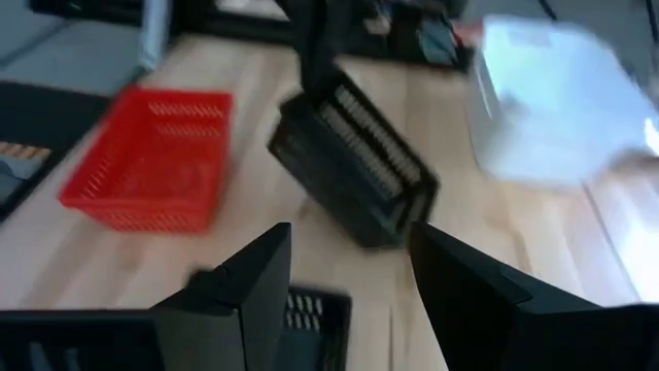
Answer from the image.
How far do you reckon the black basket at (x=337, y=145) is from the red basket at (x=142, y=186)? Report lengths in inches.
8
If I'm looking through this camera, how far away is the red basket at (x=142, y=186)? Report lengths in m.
0.33
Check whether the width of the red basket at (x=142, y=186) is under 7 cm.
no
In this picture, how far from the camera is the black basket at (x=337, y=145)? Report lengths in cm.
24
